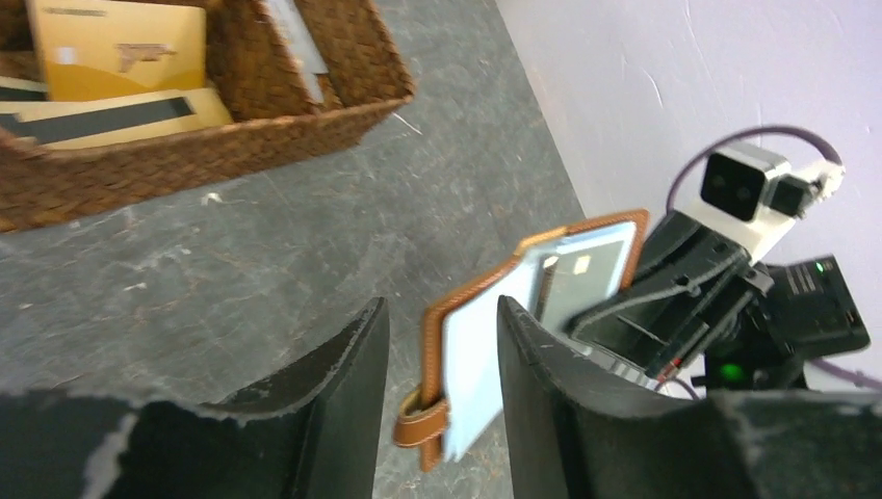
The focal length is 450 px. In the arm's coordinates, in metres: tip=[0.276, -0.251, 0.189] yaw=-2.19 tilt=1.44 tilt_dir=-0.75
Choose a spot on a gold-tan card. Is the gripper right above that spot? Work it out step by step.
Gold-tan card: pixel (121, 49)
Going straight down, the gripper lands at: (227, 389)
Gap right in the image ≈ -0.111 m
Gap up in the image ≈ 0.161 m
Image right, in the arm's axes = (cos(yaw), sin(yaw)) = (cos(-2.19), sin(-2.19)) = (-0.580, -0.814)
Image up, in the arm's axes = (-sin(yaw), cos(yaw)) = (0.814, -0.580)
Move = gap right × image right + gap up × image up = -0.111 × (-0.580, -0.814) + 0.161 × (0.814, -0.580) = (0.195, -0.003) m
Goal = tip + move = (0.276, -0.251) + (0.195, -0.003) = (0.471, -0.254) m
Distance to move = √(0.195² + (-0.003)²) = 0.195 m
Lined up (within 0.02 m)? 0.195 ≥ 0.02, so no
